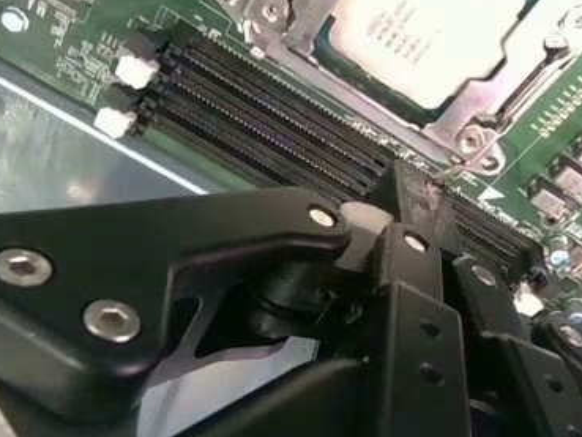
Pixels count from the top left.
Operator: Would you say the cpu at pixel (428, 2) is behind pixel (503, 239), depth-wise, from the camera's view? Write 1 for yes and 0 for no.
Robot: 0
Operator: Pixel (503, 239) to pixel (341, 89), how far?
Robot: 79 mm
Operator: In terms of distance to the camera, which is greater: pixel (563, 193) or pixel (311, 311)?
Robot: Pixel (563, 193)
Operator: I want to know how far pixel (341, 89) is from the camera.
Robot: 192 mm
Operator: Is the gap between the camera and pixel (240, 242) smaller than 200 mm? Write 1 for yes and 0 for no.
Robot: 1
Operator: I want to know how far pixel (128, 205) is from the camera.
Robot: 92 mm
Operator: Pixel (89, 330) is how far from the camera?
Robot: 70 mm
